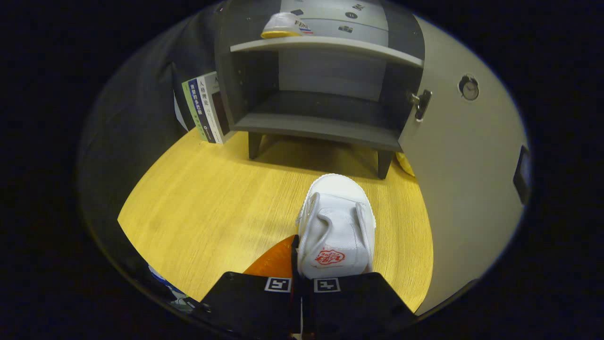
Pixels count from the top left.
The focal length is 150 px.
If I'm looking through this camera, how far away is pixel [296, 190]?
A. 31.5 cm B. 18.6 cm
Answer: A
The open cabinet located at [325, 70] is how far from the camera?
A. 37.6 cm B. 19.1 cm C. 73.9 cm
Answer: A
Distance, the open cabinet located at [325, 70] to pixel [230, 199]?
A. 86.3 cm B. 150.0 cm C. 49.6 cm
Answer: C
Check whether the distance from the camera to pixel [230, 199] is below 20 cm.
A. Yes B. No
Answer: B
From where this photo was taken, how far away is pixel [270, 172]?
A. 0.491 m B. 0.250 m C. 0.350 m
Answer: C
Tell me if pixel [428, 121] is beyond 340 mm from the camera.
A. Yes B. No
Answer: B
